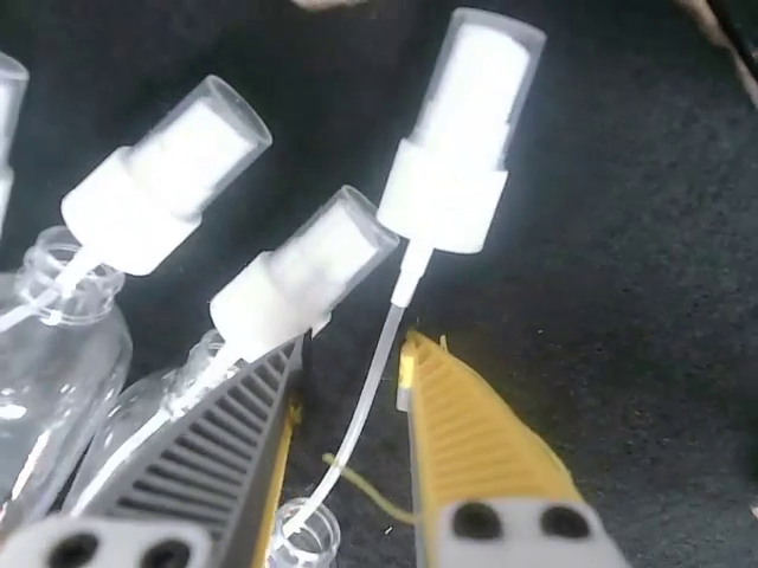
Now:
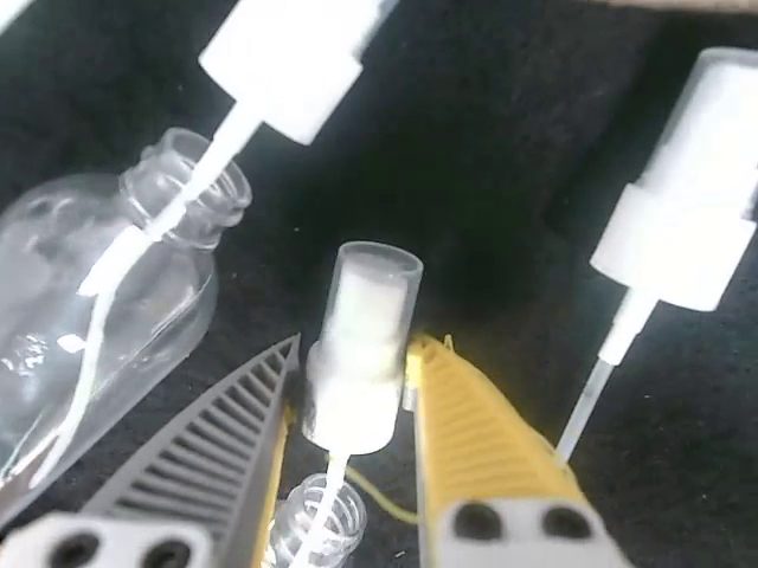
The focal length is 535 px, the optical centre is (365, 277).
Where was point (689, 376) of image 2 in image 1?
[573, 308]
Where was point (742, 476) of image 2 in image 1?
[667, 388]
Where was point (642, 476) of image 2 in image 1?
[574, 410]
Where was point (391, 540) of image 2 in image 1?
[385, 522]
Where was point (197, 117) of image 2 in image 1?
hidden
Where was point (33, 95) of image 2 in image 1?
out of view
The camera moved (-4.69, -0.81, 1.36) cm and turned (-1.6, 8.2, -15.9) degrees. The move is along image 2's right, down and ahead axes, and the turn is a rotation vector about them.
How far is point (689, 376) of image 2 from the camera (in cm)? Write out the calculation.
In image 1: (573, 308)
Lens distortion: small
Corrected for the turn = (573, 308) rotated by (1.6, -8.2, 15.9) degrees = (476, 335)
Shift in x = 476 - 689 = -213 px
Pixels from centre = 476 - 365 = 111 px
Depth = (focal length * move right - pixels from centre * move ahead) / shift = (535 * (-4.69) - 111 * 1.36) / (-213) = (-2509.15 - 150.96) / (-213) = -2660.11 / (-213) = 12.5 cm
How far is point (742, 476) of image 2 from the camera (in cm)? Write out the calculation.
In image 1: (667, 388)
Lens distortion: small
Corrected for the turn = (667, 388) rotated by (1.6, -8.2, 15.9) degrees = (536, 429)
Shift in x = 536 - 742 = -206 px
Pixels from centre = 536 - 365 = 171 px
Depth = (focal length * move right - pixels from centre * move ahead) / shift = (535 * (-4.69) - 171 * 1.36) / (-206) = (-2509.15 - 232.56) / (-206) = -2741.71 / (-206) = 13.3 cm
